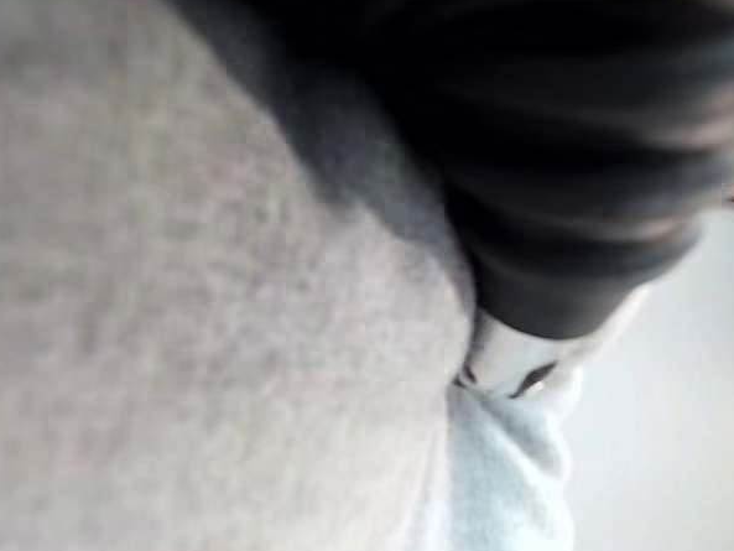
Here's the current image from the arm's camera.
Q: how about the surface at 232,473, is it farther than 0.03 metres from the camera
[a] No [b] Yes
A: [b] Yes
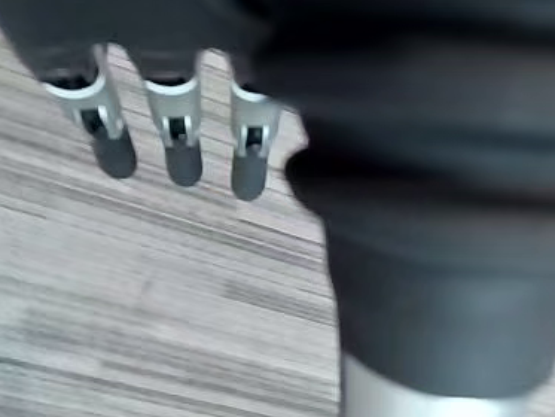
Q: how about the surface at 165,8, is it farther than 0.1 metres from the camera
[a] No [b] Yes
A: [a] No
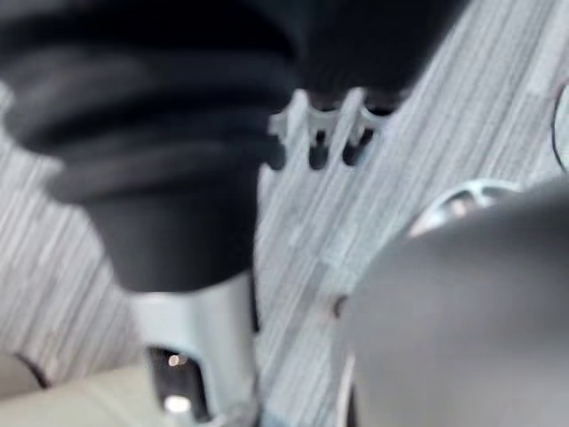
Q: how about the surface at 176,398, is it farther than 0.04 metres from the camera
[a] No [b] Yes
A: [b] Yes
